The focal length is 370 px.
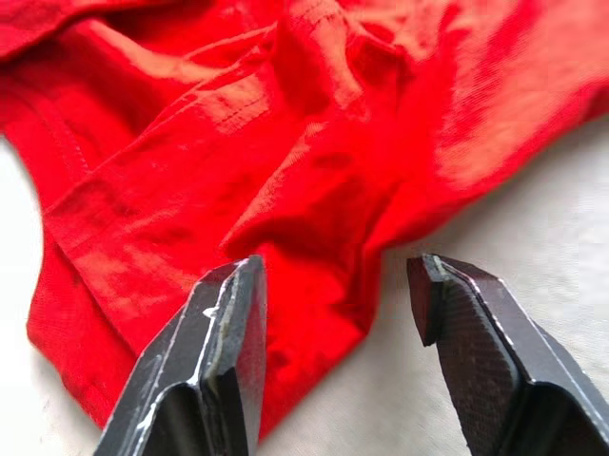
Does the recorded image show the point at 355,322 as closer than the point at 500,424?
No

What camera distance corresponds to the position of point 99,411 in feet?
0.331

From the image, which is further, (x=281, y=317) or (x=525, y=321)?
(x=281, y=317)

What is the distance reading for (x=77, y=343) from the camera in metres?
0.107

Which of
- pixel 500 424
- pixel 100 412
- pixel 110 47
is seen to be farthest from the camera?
pixel 110 47

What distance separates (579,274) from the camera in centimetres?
9.8

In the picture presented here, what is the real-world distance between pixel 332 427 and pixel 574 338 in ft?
0.223

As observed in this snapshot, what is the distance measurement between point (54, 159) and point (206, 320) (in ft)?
0.368

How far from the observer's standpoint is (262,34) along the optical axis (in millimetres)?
130

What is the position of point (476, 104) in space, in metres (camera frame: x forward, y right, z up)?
(0.092, 0.043, 0.030)

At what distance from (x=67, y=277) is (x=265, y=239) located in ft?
0.218

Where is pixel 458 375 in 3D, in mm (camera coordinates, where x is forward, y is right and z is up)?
(77, 32, -31)

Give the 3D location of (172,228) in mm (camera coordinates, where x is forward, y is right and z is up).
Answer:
(115, -41, -1)

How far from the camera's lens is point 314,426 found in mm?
104

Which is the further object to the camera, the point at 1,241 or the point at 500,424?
the point at 1,241

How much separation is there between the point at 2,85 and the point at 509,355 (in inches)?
7.99

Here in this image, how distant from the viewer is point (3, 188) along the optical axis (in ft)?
0.511

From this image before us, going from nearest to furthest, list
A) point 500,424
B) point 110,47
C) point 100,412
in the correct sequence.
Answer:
point 500,424 → point 100,412 → point 110,47

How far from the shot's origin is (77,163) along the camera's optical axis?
0.134 metres

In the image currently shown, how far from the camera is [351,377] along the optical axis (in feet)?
0.340

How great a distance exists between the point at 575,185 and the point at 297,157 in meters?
0.078

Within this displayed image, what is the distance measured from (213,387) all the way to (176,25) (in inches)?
5.45

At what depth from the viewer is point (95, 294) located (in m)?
0.109
